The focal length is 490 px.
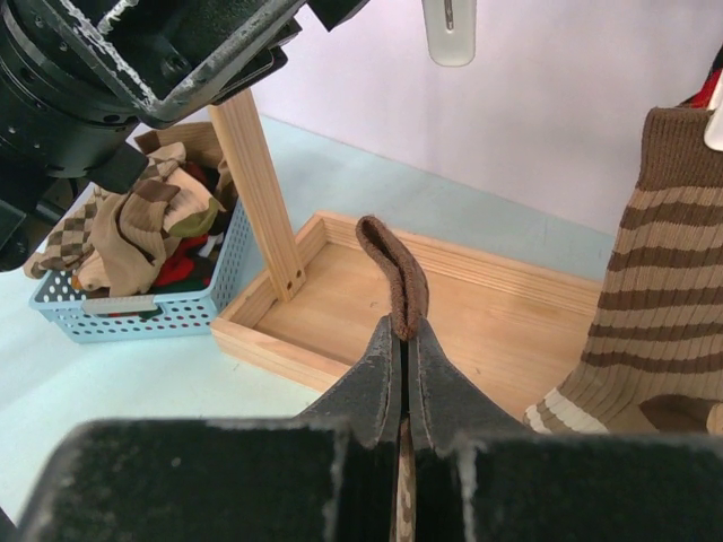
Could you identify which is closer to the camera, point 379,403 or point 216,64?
point 379,403

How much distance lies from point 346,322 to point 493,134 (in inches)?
14.36

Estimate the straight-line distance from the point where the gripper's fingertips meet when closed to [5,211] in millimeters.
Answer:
187

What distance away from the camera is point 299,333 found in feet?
2.007

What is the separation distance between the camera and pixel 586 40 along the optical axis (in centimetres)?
56.1

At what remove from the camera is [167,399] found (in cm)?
57.0

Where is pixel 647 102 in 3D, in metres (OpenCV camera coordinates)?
(0.349, -0.206, 0.557)

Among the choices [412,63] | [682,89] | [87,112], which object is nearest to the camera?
[87,112]

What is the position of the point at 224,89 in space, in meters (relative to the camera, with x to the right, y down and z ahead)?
(-0.043, -0.058, 0.160)

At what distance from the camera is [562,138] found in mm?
655

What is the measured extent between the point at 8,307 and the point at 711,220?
32.12 inches

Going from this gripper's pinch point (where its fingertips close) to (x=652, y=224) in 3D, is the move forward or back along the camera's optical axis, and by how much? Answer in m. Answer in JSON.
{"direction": "forward", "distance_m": 0.040}

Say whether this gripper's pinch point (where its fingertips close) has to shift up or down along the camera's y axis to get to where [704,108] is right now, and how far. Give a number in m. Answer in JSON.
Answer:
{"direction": "up", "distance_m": 0.074}

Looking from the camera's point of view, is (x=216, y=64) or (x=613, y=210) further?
(x=613, y=210)

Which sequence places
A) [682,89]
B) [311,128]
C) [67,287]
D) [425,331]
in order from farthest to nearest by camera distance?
1. [311,128]
2. [67,287]
3. [682,89]
4. [425,331]

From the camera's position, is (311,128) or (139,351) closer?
(139,351)

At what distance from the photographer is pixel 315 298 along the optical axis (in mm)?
651

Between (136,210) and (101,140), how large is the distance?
40.5cm

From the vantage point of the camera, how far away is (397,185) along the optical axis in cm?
83.6

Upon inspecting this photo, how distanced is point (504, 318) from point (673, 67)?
350 millimetres

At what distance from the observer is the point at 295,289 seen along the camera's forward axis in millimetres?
656

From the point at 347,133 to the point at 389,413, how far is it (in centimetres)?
90.1

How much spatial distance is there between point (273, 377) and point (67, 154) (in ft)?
1.289

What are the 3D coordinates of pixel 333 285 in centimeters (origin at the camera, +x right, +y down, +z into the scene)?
(-3.5, 1.9, 66.6)

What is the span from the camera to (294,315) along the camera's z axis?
0.633 m

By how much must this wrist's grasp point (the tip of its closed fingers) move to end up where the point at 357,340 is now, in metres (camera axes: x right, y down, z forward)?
(-0.017, 0.067, 0.445)

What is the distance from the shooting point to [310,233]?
687mm
